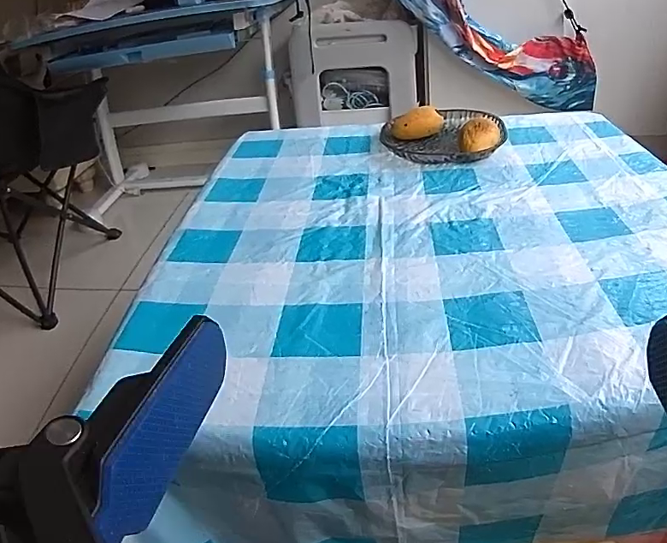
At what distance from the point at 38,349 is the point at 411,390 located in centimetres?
101.8

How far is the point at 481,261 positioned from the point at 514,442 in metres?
0.164

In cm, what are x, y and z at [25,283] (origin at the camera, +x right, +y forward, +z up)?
(-81.6, 122.3, -7.0)

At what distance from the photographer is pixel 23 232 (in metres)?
1.453

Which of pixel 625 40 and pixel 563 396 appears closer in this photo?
pixel 563 396

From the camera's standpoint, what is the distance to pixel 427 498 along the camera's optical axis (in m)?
0.273

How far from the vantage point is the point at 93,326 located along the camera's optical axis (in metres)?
1.080

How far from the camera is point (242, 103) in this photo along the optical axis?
1464 millimetres

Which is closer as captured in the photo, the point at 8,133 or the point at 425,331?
the point at 425,331

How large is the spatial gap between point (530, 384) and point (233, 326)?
188 mm

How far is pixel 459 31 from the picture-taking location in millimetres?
1238

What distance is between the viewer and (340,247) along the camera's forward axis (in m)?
0.421

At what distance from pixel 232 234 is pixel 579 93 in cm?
121.0

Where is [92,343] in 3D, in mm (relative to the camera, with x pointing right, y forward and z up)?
(-512, 1033, -167)

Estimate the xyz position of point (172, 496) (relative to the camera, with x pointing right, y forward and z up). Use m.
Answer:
(-0.101, 0.289, -0.137)

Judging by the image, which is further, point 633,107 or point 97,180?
point 97,180

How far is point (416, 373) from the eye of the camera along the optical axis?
0.289m

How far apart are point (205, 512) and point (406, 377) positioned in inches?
5.90

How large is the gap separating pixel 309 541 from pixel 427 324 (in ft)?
0.523

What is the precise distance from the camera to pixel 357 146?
0.601m

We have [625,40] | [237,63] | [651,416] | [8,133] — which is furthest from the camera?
[237,63]

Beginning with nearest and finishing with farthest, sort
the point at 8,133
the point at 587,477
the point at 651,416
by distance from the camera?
the point at 651,416 → the point at 587,477 → the point at 8,133

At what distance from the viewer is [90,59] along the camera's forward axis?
1195mm
